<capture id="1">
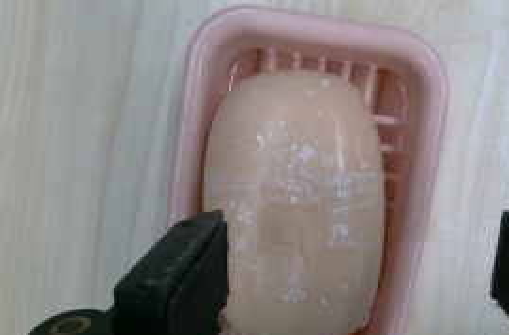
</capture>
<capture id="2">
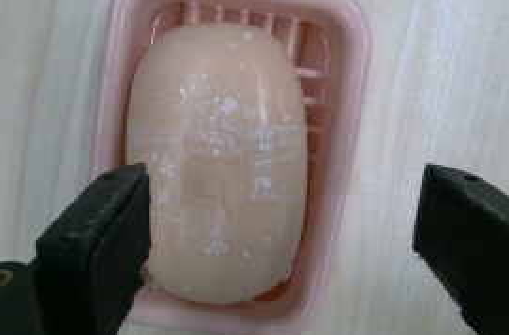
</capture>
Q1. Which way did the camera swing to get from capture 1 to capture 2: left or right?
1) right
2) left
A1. 1) right

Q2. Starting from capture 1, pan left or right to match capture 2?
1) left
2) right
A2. 2) right

